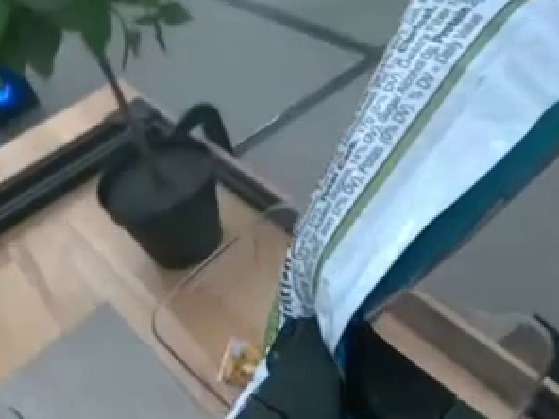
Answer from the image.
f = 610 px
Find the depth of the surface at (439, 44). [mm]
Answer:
It's roughly 98 millimeters from the lens.
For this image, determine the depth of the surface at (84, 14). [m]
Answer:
I'd say 0.401 meters.
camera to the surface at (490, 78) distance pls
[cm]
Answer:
That's 9.1 centimeters.
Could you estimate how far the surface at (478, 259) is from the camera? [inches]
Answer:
It's roughly 63.5 inches from the lens.
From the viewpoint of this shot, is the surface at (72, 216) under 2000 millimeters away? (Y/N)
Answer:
Y
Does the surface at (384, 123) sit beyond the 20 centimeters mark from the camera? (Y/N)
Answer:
N
